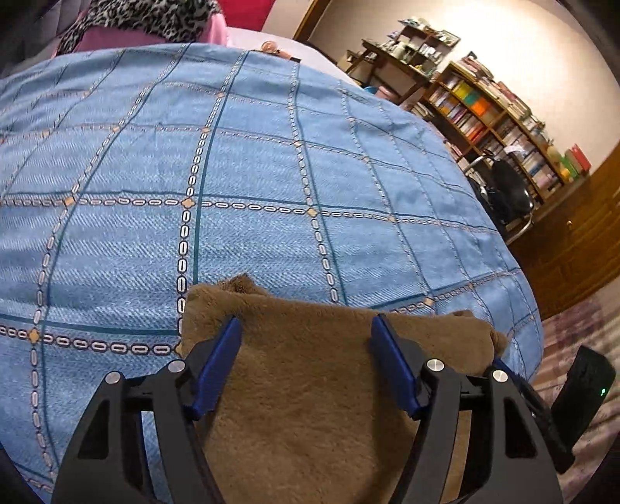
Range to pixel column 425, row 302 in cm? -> 25.9
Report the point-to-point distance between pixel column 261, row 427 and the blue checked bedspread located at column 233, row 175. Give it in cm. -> 23.3
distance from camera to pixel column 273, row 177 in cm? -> 26.3
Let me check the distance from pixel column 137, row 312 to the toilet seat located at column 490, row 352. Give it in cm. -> Not found.
